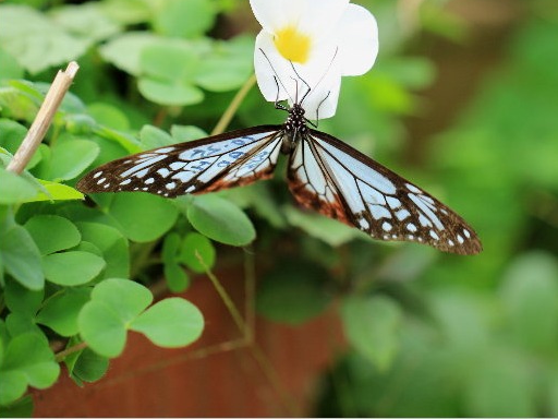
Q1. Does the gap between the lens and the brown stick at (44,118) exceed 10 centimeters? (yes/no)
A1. yes

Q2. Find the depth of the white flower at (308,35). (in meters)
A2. 0.306 meters

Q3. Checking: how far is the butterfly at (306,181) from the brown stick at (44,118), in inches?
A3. 2.7 inches

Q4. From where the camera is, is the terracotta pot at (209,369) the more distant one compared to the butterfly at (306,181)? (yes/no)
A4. yes

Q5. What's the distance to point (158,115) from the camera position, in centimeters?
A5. 38.8 centimeters

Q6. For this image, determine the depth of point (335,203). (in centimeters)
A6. 31.4 centimeters

